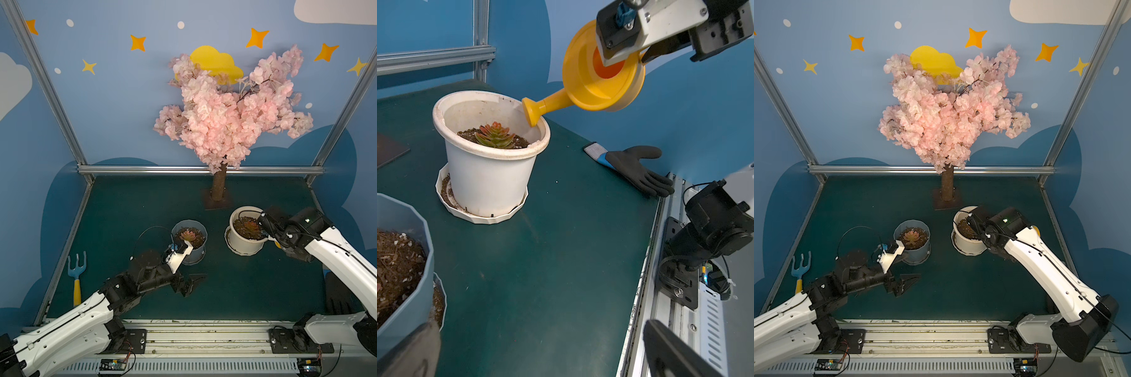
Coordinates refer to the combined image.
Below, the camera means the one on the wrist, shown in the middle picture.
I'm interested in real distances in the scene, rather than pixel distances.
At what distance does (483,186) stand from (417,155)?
0.207m

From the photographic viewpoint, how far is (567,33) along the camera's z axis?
59.9 centimetres

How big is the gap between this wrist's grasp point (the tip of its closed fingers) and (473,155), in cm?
22.1

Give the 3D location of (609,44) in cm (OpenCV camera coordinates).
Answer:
(3.8, -12.0, 20.6)

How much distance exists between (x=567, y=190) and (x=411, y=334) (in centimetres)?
40.5

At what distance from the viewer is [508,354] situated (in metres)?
0.229

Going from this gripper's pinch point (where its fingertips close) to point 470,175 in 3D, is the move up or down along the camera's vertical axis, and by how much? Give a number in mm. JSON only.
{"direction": "up", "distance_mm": 74}

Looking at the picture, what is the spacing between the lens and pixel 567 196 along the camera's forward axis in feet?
1.496

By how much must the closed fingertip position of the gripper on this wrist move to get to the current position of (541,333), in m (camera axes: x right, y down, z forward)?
(-0.020, 0.117, 0.167)

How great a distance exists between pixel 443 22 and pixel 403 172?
17.05 inches

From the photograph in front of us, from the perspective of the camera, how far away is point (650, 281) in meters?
0.376

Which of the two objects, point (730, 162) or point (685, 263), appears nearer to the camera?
point (685, 263)

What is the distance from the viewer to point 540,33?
622 mm

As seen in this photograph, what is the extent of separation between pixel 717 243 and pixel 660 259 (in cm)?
10.1

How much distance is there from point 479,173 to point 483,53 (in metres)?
0.556

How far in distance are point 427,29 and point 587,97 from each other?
52.0 cm

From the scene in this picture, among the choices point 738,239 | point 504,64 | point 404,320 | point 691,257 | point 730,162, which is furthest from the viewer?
point 504,64

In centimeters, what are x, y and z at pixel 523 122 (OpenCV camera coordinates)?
(-7.4, -10.4, 36.2)

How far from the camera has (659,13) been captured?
0.210 m

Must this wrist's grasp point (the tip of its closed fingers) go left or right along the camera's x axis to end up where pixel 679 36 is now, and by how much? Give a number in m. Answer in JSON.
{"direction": "right", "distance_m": 0.123}

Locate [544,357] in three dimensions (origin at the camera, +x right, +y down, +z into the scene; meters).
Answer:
(-0.025, 0.192, 0.240)

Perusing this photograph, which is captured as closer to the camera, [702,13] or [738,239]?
[702,13]

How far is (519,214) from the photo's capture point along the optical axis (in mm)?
377

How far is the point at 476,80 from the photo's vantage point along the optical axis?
2.345 ft

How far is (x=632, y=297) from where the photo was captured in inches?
13.41

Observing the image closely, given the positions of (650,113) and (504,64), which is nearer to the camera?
(650,113)

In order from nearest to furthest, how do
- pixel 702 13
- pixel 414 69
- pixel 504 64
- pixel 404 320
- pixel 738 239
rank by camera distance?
pixel 404 320 → pixel 702 13 → pixel 738 239 → pixel 414 69 → pixel 504 64
